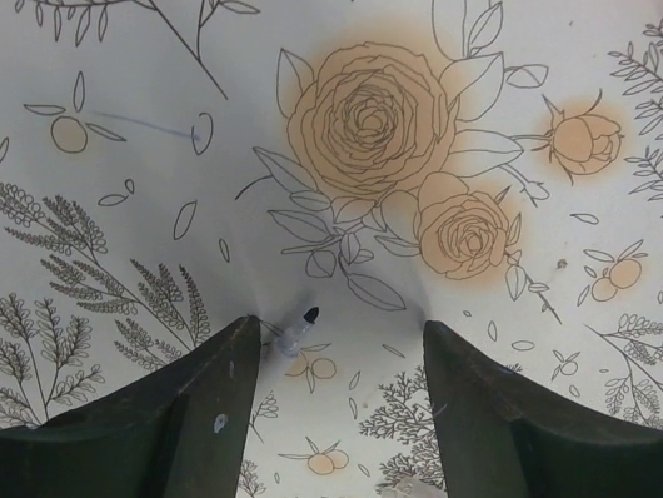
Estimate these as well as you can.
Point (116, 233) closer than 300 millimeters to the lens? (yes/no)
yes
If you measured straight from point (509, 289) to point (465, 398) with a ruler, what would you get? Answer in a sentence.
The distance from point (509, 289) to point (465, 398) is 59 millimeters.
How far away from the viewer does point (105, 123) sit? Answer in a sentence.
The estimated depth of point (105, 123) from the camera is 126 millimeters.
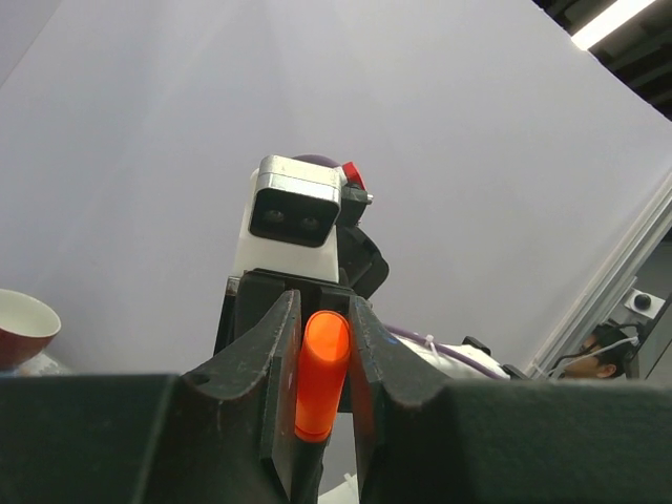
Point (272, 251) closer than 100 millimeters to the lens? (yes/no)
no
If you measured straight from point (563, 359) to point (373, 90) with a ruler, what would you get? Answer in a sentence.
The distance from point (563, 359) to point (373, 90) is 544 millimeters.
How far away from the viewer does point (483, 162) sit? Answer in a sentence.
The estimated depth of point (483, 162) from the camera is 682 millimeters.
